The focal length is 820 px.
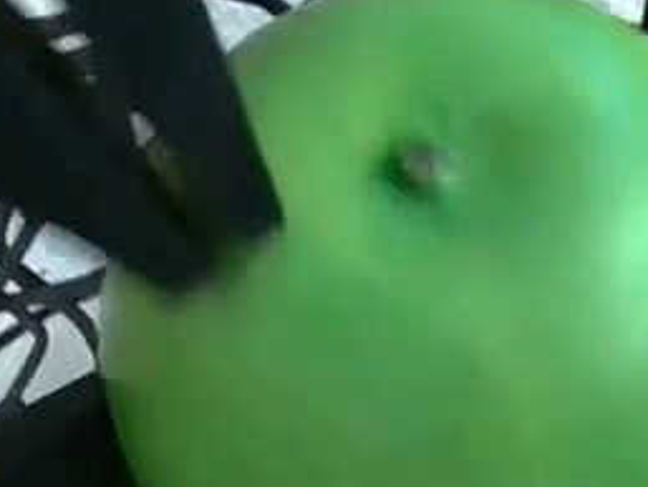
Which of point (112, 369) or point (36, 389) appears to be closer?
point (112, 369)

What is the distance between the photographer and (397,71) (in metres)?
0.08

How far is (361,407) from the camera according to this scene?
73 mm

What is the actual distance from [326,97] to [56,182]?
0.03 m

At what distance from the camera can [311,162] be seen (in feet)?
0.25

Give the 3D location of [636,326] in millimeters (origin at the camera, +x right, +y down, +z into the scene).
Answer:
(28, 7, 72)

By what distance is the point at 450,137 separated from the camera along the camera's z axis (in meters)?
0.07

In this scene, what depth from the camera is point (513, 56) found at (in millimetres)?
76

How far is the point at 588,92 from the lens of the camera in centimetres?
7.4

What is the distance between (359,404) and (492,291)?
16mm

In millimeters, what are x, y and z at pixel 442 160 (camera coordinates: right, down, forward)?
(11, -7, 73)

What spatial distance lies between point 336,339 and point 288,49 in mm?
29

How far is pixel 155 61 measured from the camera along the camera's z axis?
6.2 centimetres

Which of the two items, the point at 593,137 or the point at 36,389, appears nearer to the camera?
the point at 593,137

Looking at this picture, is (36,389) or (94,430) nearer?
(94,430)

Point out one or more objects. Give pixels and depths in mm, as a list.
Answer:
- stem dimple (414, 167): 73 mm
- green apple (450, 319): 72 mm

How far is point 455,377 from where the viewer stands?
7.2cm

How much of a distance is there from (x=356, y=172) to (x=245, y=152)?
0.01m
